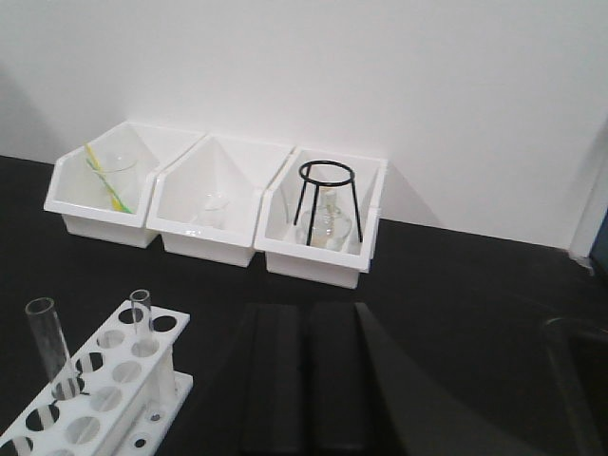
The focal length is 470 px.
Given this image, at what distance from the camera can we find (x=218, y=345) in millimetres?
556

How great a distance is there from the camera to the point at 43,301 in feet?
1.134

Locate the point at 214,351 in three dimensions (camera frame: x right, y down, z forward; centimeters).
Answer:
(-10.4, 16.2, 54.7)

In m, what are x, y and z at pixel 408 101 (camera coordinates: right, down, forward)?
(0.163, -0.174, 0.735)

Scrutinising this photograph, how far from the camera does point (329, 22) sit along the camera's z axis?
2.316 feet

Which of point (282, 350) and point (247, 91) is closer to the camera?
point (282, 350)

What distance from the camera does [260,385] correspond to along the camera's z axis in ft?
0.273

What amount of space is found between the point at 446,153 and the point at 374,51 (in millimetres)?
199

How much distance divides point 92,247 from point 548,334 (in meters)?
0.646

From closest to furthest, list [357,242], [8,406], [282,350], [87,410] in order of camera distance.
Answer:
[282,350] < [87,410] < [8,406] < [357,242]

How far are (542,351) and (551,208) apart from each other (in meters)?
0.276

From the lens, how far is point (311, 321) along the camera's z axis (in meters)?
0.107

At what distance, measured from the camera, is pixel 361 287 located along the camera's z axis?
66.5 centimetres

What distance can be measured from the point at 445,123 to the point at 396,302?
0.966 feet

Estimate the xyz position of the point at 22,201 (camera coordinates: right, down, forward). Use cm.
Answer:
(-48.4, -1.9, 81.6)

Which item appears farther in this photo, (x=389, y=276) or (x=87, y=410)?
(x=389, y=276)

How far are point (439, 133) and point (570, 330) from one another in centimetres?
33.5

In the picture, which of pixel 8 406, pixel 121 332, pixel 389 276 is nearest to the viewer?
pixel 121 332

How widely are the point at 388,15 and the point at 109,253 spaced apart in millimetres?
535

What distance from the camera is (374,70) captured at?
2.379 ft

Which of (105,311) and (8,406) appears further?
(105,311)

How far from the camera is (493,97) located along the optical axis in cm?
70.5

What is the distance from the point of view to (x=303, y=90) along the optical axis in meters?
0.765
